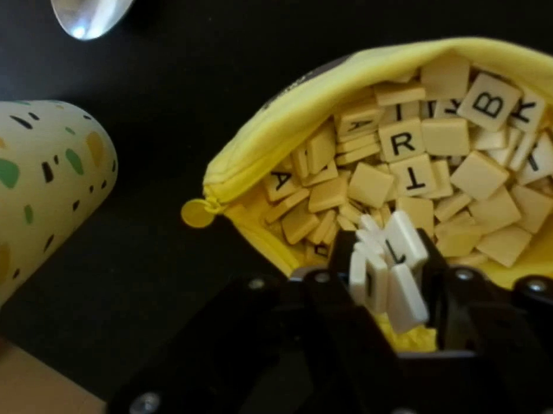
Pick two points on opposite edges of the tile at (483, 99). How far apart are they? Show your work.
Physical span ~ 1.9 cm
Endpoints: (467, 91), (509, 113)
Span in pixels = sqrt((509 - 467)**2 + (113 - 91)**2) = 47 px
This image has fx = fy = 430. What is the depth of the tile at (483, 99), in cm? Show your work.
Depth = focal length * physical span / span in pixels = 430 * 1.9 / 47 = 17.4 cm
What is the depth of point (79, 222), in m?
0.20
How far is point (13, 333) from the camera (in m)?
0.28
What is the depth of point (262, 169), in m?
0.17
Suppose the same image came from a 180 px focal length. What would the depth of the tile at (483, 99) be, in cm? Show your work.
Depth = focal length * physical span / span in pixels = 180 * 1.9 / 47 = 7.3 cm
